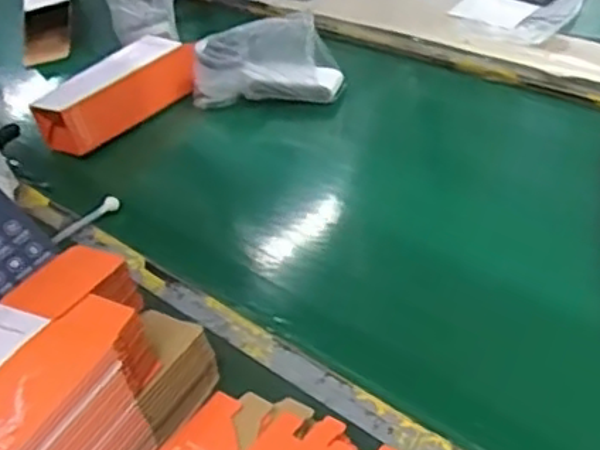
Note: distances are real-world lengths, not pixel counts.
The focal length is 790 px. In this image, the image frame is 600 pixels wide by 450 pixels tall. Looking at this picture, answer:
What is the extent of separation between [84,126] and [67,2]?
35.6cm

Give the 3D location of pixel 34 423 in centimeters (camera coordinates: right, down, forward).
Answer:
(-15.2, 11.6, 47.8)

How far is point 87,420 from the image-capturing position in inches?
19.66

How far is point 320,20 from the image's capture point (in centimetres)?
94.9

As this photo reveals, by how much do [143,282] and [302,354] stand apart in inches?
6.39

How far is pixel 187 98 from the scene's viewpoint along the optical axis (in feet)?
2.996

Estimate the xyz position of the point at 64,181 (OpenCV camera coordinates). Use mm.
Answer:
(-253, -47, 895)

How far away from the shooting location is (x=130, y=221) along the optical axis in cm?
94.0

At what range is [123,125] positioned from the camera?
2.892 ft

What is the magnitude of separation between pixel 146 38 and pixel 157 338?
508mm

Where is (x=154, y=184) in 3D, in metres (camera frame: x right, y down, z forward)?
(-0.165, -0.047, 0.940)

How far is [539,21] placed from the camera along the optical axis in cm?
88.5

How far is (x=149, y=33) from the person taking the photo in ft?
3.207

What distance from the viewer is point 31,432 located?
0.477m

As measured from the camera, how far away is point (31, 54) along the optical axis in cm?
109.1

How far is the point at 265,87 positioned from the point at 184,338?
1.349ft
